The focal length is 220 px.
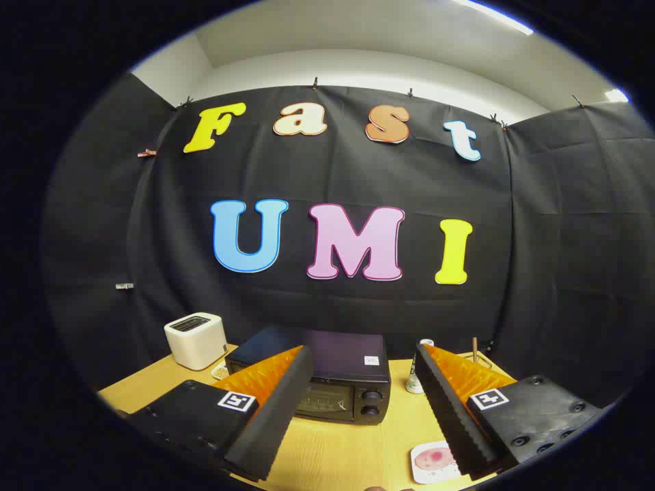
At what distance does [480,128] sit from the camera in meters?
0.861

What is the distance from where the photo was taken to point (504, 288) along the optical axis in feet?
2.626

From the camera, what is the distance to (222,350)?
62.5 centimetres

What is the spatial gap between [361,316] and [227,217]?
2.244 ft

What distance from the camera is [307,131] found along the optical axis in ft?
2.798

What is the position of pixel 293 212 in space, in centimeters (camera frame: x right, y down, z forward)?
(-12.9, -14.2, 82.9)

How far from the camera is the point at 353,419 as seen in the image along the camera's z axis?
12.26 inches

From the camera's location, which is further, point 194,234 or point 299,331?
point 194,234

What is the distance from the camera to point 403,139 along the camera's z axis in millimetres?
853

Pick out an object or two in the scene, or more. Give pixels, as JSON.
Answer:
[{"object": "table", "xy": [327, 457]}, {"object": "clear holder", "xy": [475, 353]}, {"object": "small white plate", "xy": [432, 464]}]

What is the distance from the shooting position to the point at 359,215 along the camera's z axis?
828mm

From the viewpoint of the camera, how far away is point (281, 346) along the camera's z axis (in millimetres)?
450

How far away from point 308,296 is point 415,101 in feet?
3.952

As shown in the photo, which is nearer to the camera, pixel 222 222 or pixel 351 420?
pixel 351 420

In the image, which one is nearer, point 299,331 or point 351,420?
point 351,420

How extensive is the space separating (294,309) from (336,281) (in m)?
0.200

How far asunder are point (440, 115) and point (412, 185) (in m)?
0.553

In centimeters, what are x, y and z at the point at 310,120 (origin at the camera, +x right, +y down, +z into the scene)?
(-10.5, -64.1, 85.7)
